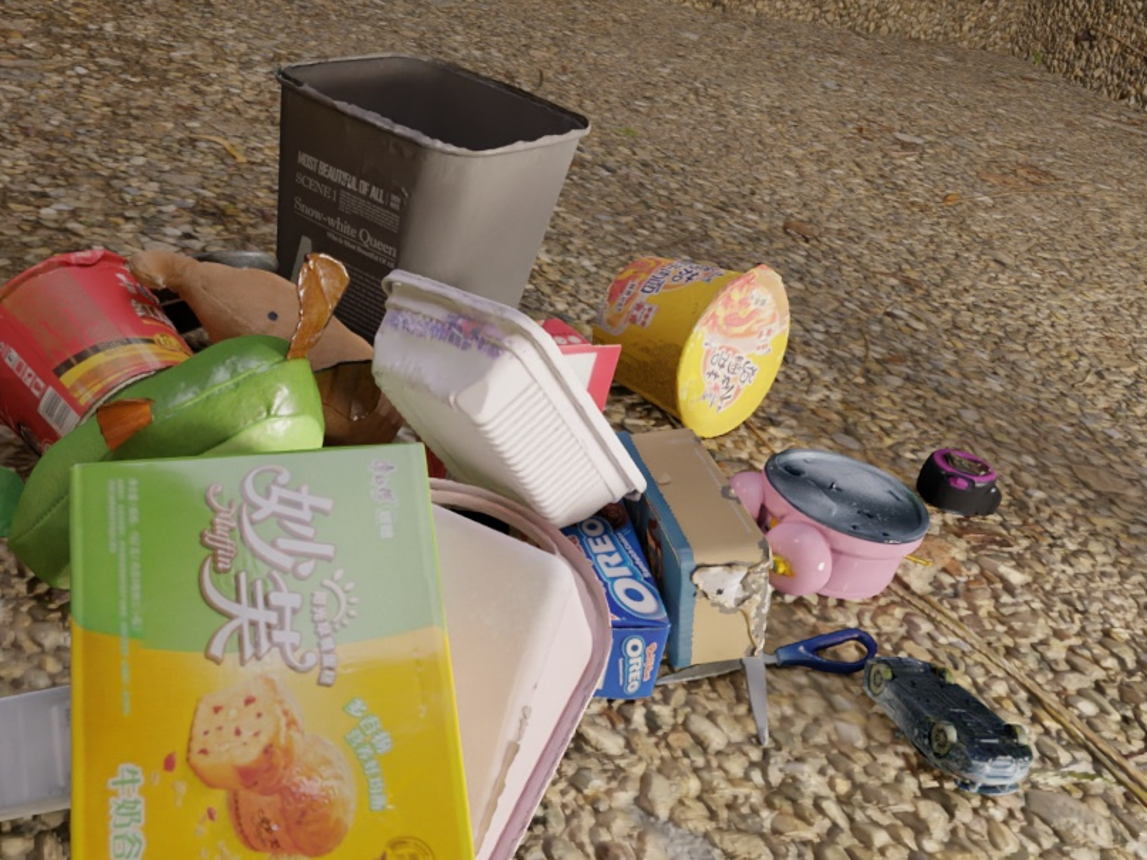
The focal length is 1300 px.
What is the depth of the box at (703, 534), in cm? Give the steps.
Edges: (672, 429), (732, 660)
True size ≈ 15.1 cm
Size in pixels = √((732 − 672)² + (660 − 429)²) = 239 px
Distance = focal length × true size / size in pixels = 1300 × 15.1 / 239 = 82.1 cm
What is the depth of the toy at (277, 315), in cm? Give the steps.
Edges: (159, 250), (385, 443)
True size ≈ 19.5 cm
Size in pixels = √((385 − 159)² + (443 − 250)²) = 297 px
Distance = focal length × true size / size in pixels = 1300 × 19.5 / 297 = 85.4 cm
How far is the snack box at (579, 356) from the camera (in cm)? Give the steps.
Edges: (571, 326), (434, 477)
True size ≈ 14.4 cm
Size in pixels = √((571 − 434)² + (477 − 326)²) = 204 px
Distance = focal length × true size / size in pixels = 1300 × 14.4 / 204 = 91.8 cm
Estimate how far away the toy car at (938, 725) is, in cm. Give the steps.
Edges: (866, 664), (1023, 781)
True size ≈ 11.5 cm
Size in pixels = √((1023 − 866)² + (781 − 664)²) = 196 px
Distance = focal length × true size / size in pixels = 1300 × 11.5 / 196 = 76.3 cm
